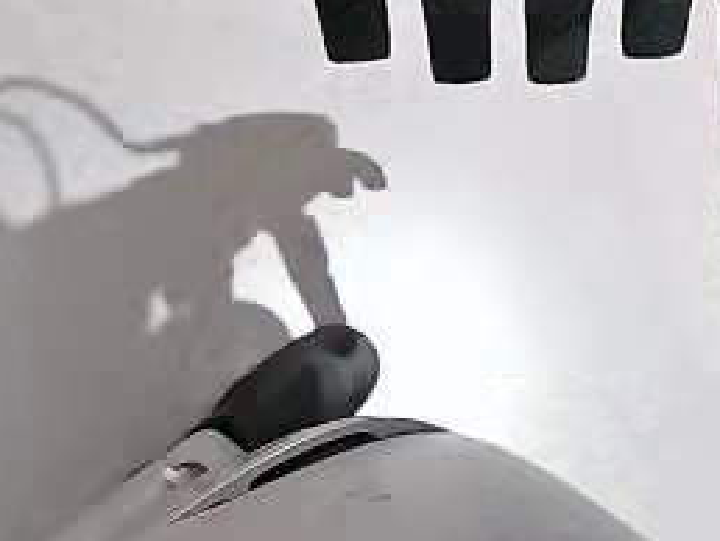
Q: depth from camera for the point at (4, 308)
Measure in centimetres.
A: 52.7 centimetres
Q: What is the depth value of the point at (37, 271), in centimetres?
A: 52.4 centimetres
Q: Kindly provide the distance between the point at (51, 151) and the point at (442, 151). Measure in centimetres.
A: 21.0 centimetres
Q: In this picture, how far from the camera is the point at (584, 266), in centimetres?
A: 52.0 centimetres
